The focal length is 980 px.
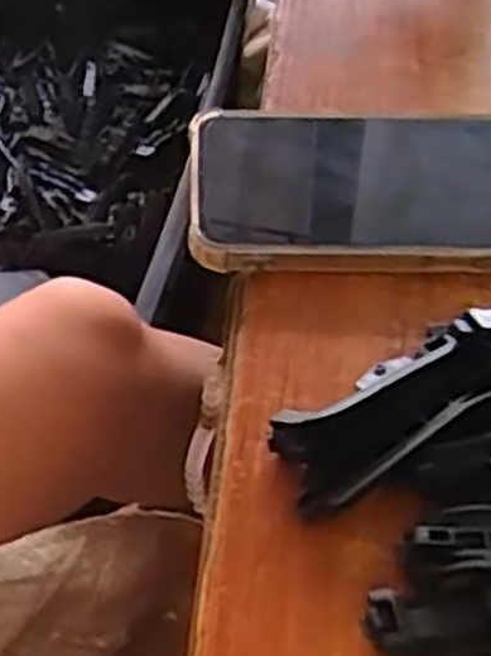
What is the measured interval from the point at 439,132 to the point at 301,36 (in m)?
0.104

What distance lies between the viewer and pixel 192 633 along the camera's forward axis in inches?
10.68

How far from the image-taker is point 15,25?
104.8 centimetres

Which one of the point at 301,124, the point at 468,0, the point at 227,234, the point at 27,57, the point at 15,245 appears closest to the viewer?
the point at 227,234

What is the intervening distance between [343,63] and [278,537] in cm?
23.8

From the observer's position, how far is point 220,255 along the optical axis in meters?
0.351

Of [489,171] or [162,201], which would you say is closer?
[489,171]

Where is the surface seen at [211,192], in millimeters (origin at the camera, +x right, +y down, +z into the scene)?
(-13, -52, 368)

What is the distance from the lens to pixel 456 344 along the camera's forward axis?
307mm

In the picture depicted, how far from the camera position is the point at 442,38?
45.9 cm

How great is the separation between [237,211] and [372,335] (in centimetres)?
6.7

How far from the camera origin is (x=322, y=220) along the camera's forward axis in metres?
0.359

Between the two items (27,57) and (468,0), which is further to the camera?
(27,57)

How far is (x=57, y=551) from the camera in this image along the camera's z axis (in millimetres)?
316

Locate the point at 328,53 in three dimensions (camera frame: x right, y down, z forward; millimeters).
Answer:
(39, -127, 446)

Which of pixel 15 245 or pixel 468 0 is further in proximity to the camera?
pixel 15 245

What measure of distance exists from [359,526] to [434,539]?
25 mm

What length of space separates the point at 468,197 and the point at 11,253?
486 millimetres

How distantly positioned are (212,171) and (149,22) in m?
0.705

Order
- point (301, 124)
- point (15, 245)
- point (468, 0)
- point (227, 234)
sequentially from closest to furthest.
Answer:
point (227, 234)
point (301, 124)
point (468, 0)
point (15, 245)

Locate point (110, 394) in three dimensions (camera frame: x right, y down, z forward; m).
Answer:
(-0.060, 0.029, 0.440)

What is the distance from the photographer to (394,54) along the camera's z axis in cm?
44.6

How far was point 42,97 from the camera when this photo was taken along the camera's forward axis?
95.9 centimetres
